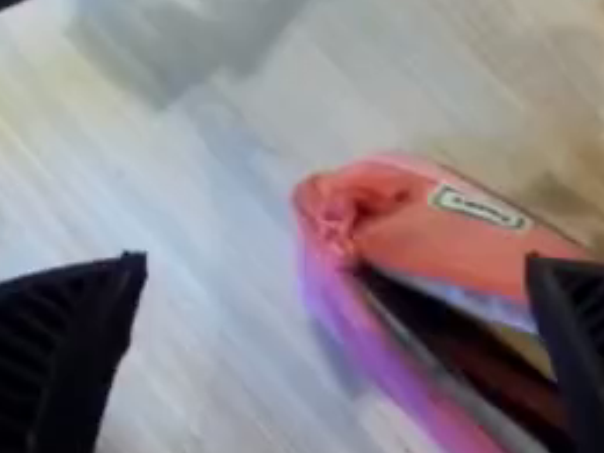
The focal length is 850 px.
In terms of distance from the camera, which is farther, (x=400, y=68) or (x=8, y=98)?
(x=8, y=98)

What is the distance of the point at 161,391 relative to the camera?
40.6 cm

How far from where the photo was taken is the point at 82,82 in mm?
404

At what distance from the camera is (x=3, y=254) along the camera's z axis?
427mm

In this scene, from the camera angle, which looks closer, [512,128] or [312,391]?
[512,128]

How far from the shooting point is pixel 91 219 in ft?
1.34

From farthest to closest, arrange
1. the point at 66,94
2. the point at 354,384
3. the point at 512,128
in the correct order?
the point at 66,94, the point at 354,384, the point at 512,128

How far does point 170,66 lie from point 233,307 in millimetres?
114

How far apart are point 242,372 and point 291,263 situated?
0.06 meters

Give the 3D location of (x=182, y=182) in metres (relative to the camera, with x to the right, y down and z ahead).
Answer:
(-0.055, -0.020, 0.392)

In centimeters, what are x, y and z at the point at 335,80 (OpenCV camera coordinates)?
(1.5, -6.3, 36.4)

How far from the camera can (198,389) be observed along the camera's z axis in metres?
0.40

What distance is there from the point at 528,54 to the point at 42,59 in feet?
0.75

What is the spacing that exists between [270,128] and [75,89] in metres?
0.10

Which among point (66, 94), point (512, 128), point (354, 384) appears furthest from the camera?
point (66, 94)

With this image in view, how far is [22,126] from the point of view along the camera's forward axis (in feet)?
1.37

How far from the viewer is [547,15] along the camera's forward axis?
33.4 cm

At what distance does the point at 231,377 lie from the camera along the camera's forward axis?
0.39 m

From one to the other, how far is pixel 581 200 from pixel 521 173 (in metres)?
0.03

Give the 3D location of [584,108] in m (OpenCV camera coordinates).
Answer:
(0.112, -0.047, 0.333)

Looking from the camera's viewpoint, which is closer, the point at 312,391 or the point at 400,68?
the point at 400,68

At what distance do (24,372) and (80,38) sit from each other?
0.29 m

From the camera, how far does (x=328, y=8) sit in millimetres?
363
